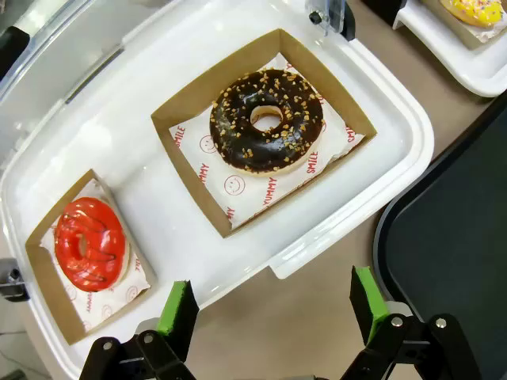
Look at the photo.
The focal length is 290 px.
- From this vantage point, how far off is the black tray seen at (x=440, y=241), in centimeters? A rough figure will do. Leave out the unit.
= 21
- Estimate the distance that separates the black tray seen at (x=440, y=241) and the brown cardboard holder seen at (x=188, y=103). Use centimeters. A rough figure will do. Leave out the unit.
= 26
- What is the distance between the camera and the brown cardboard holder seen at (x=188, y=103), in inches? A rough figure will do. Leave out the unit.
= 10
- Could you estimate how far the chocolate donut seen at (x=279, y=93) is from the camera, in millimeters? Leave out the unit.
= 217
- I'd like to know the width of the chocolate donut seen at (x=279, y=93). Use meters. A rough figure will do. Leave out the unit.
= 0.09
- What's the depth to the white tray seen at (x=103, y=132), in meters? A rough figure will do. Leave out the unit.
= 0.29
